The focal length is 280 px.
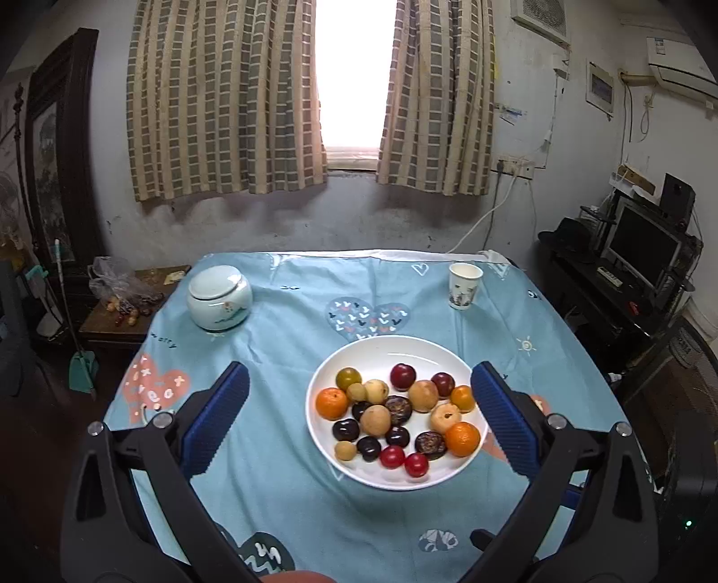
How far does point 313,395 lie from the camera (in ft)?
1.157

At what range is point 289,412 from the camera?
13.83 inches

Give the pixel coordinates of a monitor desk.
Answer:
(642, 251)

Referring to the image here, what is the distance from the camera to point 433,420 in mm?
323

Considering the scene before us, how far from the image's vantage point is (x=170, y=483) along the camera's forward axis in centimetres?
4.0

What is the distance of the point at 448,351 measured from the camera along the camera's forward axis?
0.464 metres

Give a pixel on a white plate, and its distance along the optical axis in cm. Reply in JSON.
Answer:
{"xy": [382, 348], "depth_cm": 44.1}

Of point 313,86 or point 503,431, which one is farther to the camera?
point 313,86

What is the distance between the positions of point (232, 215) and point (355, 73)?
78.6cm

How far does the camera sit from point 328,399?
0.335 metres

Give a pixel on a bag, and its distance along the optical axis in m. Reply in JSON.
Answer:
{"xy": [123, 296], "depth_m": 0.801}

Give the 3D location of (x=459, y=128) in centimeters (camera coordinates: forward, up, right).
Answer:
(79.3, 53.5, 34.3)

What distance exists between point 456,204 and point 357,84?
2.181ft

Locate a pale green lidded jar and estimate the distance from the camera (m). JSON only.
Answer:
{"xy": [219, 297], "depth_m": 0.447}

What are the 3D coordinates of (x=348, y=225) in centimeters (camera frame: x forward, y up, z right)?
(116.6, 25.3, -4.6)

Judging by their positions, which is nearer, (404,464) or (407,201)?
(404,464)

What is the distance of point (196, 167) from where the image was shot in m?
0.911

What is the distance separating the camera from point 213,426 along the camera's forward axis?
7.5 centimetres

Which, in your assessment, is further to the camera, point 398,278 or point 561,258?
point 561,258

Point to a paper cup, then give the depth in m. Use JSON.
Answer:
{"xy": [465, 279], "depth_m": 0.521}

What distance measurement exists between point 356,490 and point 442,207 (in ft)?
3.668

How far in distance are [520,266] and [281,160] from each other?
128.6 cm
